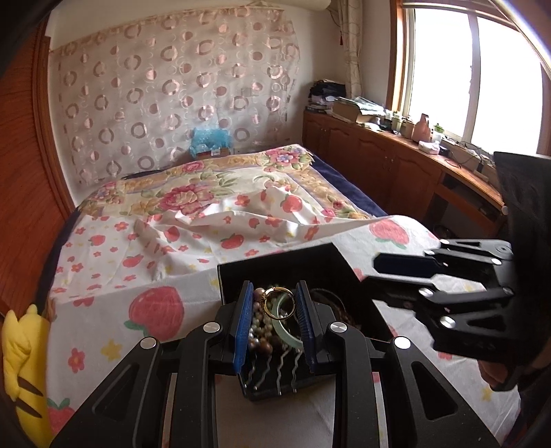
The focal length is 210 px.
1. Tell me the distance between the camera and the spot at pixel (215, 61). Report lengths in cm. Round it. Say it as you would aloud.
one hundred thirty centimetres
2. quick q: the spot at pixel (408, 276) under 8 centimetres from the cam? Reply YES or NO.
NO
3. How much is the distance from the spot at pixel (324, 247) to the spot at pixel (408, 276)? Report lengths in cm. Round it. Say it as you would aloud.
ten centimetres
